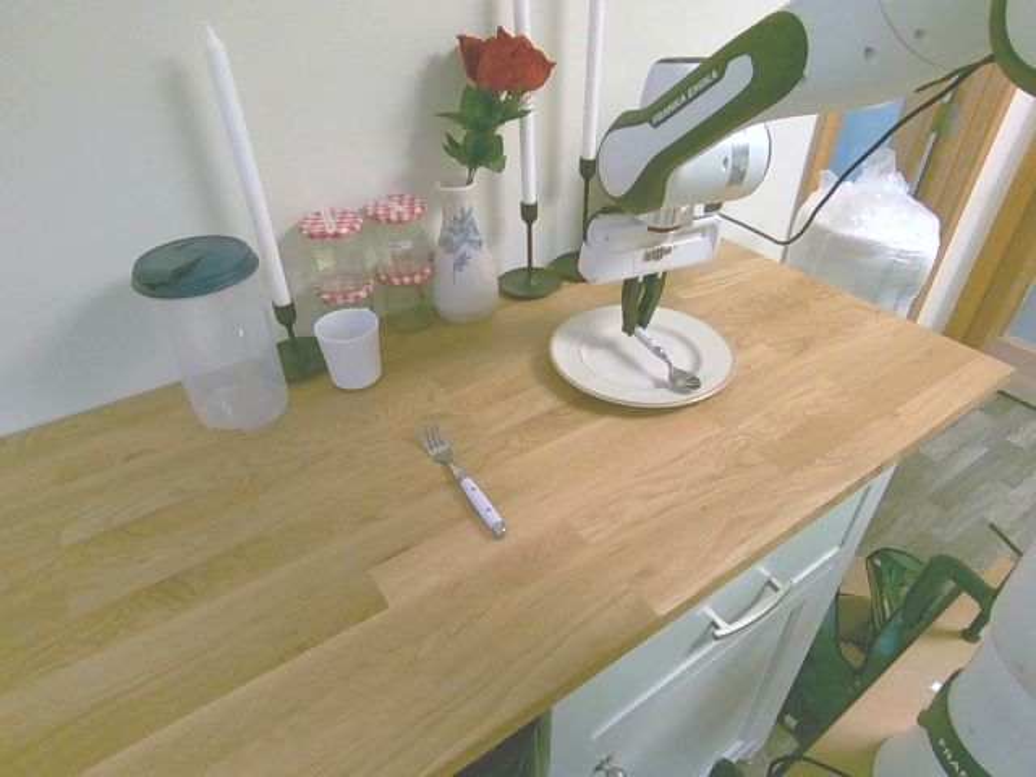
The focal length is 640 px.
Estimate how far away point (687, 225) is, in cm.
80.3
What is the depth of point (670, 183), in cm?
61.4
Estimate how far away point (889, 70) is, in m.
0.440
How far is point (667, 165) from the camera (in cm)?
58.2
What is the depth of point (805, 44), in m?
0.455
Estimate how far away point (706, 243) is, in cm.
84.3
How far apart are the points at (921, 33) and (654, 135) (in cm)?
22.0
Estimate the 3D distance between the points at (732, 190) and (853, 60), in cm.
21.3
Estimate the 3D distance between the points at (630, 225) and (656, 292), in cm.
12.6
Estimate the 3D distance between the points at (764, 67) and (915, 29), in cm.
9.7
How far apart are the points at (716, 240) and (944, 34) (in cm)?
44.4
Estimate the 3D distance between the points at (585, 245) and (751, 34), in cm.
33.4
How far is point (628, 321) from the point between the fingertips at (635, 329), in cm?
2.2
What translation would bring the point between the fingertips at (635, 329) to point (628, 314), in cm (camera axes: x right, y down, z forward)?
-1.3, -1.8, -2.3
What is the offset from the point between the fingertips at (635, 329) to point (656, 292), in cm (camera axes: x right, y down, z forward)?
2.1, -4.7, -4.0
